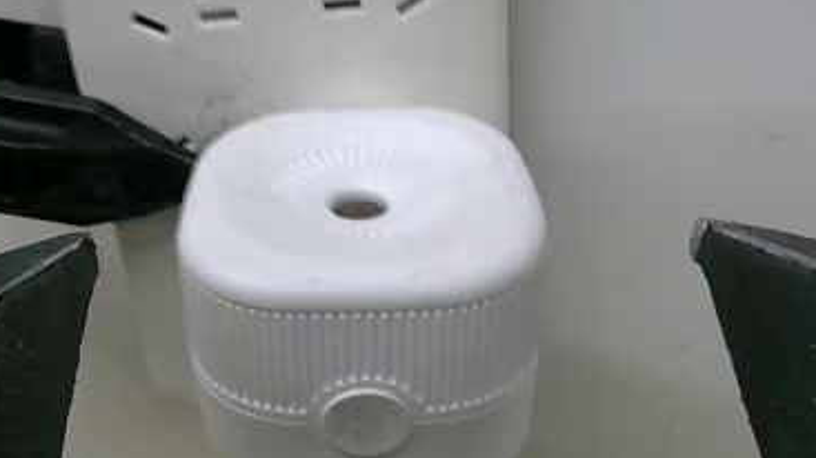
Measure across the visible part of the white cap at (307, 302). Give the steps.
Real size ≈ 4.5 cm
Edge pixels: (185, 302), (534, 302)
Size in pixels = 534 - 185 = 349 px
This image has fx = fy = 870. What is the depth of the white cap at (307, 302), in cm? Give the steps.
Distance = focal length * real size / size in pixels = 870 * 4.5 / 349 = 11.2 cm
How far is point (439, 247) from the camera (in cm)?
10.9
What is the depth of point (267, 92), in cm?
16.4
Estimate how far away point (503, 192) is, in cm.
12.1
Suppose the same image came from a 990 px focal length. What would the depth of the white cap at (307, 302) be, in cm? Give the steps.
Distance = focal length * real size / size in pixels = 990 * 4.5 / 349 = 12.8 cm
